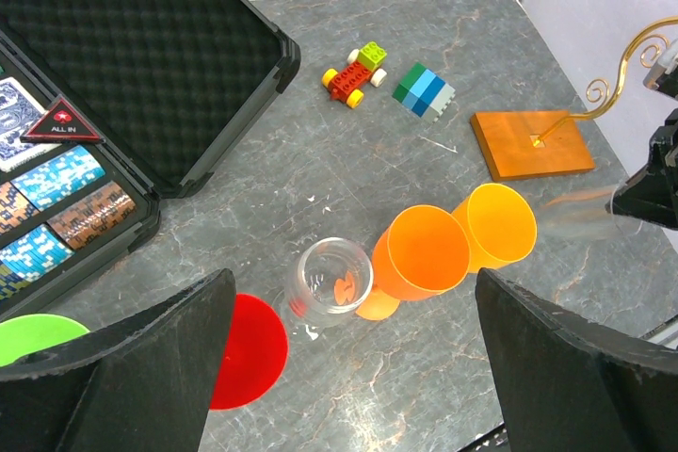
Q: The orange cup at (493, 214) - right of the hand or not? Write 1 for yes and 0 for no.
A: 1
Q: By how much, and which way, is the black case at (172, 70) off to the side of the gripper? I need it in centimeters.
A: 19.7 cm to the left
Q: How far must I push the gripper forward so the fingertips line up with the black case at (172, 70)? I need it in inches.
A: approx. 12.6 in
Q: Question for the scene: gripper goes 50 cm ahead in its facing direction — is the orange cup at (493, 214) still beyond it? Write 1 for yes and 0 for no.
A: 0
